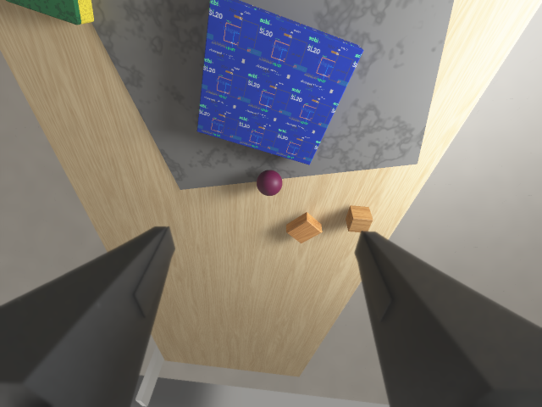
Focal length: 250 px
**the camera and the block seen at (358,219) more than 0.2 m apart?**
Yes.

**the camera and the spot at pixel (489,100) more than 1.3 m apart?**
No.

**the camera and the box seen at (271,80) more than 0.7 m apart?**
No.

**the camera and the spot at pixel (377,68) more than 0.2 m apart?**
Yes.

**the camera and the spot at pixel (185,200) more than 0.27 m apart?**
Yes.

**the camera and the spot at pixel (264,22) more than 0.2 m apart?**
Yes.

